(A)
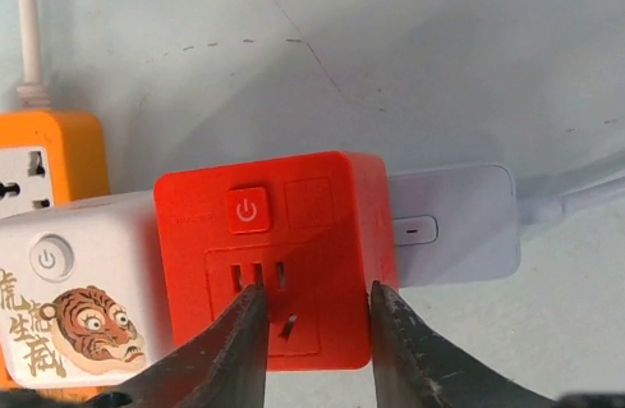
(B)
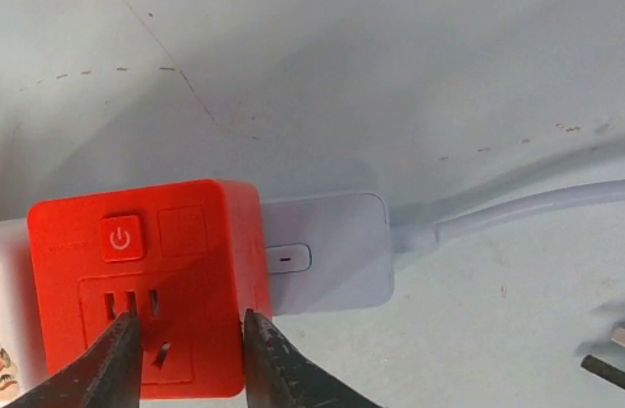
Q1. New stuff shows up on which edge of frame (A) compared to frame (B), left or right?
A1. Left.

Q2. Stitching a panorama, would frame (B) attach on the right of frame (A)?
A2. Yes.

